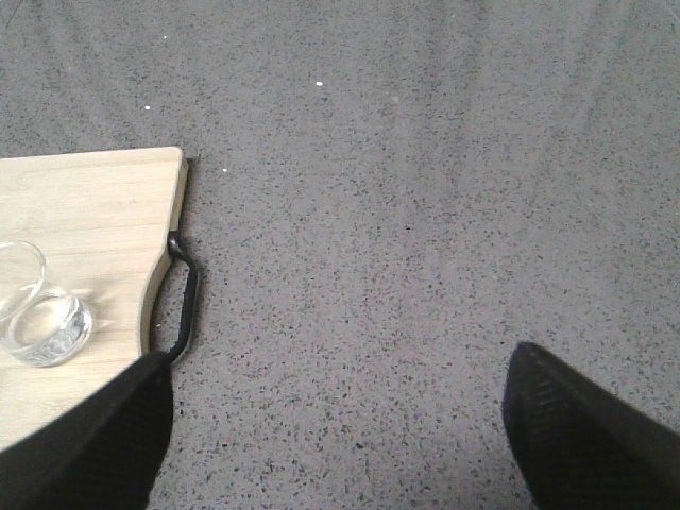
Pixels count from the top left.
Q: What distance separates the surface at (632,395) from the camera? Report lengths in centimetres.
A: About 29.1 centimetres.
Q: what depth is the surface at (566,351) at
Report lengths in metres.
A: About 0.308 metres.
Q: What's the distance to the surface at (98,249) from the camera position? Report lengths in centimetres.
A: About 34.7 centimetres.
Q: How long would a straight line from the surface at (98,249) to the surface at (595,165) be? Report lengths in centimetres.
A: About 36.2 centimetres.
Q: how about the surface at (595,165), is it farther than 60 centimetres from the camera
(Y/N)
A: N.
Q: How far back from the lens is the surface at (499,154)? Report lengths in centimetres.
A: About 40.8 centimetres.
